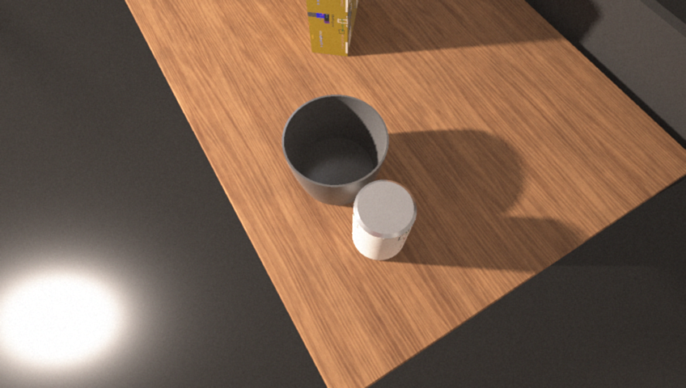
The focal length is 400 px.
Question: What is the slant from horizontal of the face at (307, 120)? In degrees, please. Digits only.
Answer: 83

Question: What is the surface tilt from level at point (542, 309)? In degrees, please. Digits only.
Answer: 0

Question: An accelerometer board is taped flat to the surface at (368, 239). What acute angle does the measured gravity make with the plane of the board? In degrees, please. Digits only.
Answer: 0

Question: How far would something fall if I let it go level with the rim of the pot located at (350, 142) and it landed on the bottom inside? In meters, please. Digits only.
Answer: 0.090

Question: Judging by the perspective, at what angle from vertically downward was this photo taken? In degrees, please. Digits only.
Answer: 23

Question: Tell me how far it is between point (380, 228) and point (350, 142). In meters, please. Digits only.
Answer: 0.207

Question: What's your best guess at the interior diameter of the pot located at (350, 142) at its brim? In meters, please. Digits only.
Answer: 0.134

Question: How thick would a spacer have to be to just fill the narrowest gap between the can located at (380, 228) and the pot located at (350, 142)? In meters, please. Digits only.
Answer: 0.012

